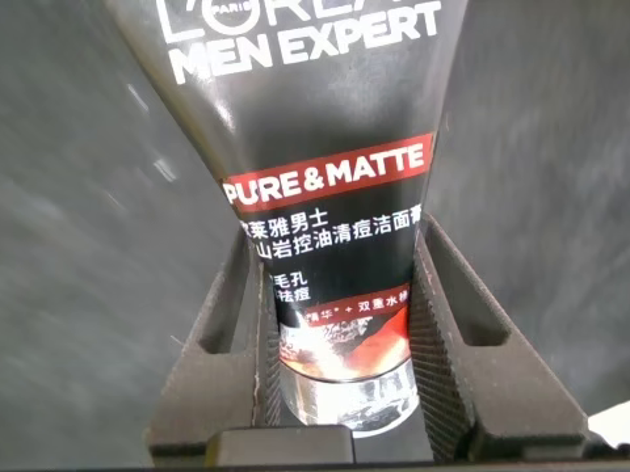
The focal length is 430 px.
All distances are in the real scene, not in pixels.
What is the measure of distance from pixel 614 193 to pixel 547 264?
3.12 inches

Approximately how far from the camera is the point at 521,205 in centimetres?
32.0

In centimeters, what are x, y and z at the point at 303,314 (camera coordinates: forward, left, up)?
(10.1, 0.3, -1.9)

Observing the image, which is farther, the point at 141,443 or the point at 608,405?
the point at 608,405

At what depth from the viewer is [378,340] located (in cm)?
10.8

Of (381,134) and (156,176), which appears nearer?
(381,134)

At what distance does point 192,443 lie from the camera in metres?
0.07

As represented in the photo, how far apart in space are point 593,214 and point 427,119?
34.3 cm

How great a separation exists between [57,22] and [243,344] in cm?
16.4

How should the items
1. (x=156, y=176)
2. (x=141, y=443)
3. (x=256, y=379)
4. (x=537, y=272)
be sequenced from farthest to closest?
(x=537, y=272), (x=141, y=443), (x=156, y=176), (x=256, y=379)

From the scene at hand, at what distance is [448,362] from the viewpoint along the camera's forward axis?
79 millimetres

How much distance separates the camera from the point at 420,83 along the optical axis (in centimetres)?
8.0

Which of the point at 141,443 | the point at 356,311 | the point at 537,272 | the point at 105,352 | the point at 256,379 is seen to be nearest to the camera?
the point at 256,379

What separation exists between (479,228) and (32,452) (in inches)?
12.75

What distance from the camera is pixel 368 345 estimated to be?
0.355 ft

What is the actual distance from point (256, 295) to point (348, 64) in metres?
0.05

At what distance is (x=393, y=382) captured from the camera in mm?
116

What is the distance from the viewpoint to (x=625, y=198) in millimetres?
365

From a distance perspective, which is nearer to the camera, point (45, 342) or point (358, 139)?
point (358, 139)

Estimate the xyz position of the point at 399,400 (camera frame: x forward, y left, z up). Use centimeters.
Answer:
(11.9, -2.3, -4.6)

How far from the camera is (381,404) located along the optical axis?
0.12m

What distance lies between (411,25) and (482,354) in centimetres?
6.1

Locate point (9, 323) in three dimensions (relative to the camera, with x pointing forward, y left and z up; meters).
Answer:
(0.208, 0.155, -0.044)
